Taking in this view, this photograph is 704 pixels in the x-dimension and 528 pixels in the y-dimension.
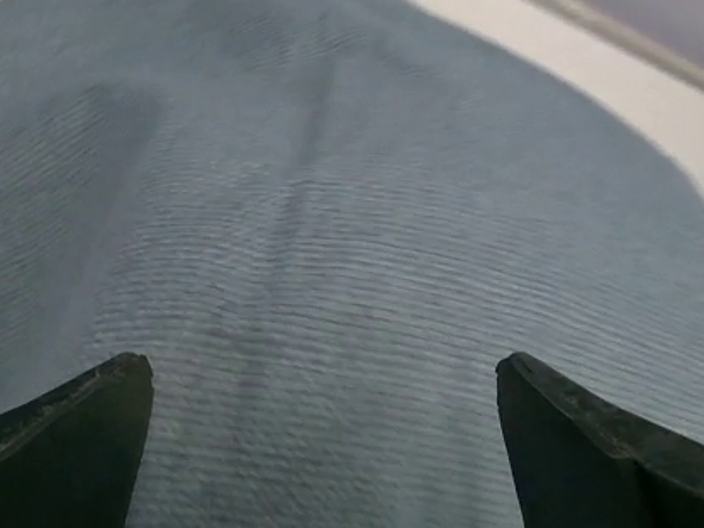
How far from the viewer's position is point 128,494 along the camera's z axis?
134 mm

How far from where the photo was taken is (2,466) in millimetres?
87

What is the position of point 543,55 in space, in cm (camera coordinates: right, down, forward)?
(16.7, -18.1, 58.4)

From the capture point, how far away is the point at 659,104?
2.087ft

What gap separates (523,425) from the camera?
13.1 centimetres

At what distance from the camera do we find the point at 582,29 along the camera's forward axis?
627mm

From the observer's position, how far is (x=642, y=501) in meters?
0.078

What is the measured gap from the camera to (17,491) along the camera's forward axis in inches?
3.55

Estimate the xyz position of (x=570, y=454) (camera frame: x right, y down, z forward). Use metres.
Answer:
(0.035, 0.030, 0.103)

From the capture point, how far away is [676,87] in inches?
25.92

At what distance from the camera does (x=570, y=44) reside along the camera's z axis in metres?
0.608

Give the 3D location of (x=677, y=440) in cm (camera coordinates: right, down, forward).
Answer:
(4.6, 2.5, 9.2)
